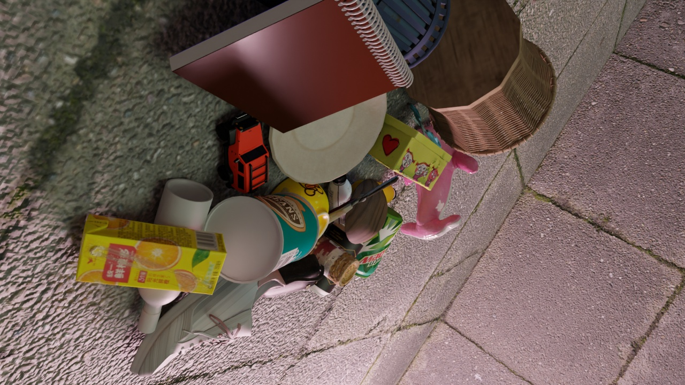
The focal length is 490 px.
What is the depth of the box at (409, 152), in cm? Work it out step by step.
Edges: (378, 135), (441, 172)
True size: about 12.4 cm
Size in the image = sqrt((441 - 378)^2 + (172 - 135)^2) = 73 px
Depth = focal length * true size / size in the image = 490 * 12.4 / 73 = 83.2 cm
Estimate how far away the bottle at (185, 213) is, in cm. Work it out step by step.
Edges: (193, 180), (142, 333)
True size: about 18.5 cm
Size in the image = sqrt((193 - 142)^2 + (333 - 180)^2) = 161 px
Depth = focal length * true size / size in the image = 490 * 18.5 / 161 = 56.3 cm
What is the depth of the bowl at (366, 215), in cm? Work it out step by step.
Edges: (373, 179), (353, 243)
True size: about 11.9 cm
Size in the image = sqrt((373 - 353)^2 + (243 - 179)^2) = 67 px
Depth = focal length * true size / size in the image = 490 * 11.9 / 67 = 87.0 cm
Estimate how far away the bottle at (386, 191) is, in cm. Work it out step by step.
Edges: (355, 181), (395, 196)
True size: about 8.4 cm
Size in the image = sqrt((395 - 355)^2 + (196 - 181)^2) = 43 px
Depth = focal length * true size / size in the image = 490 * 8.4 / 43 = 95.7 cm
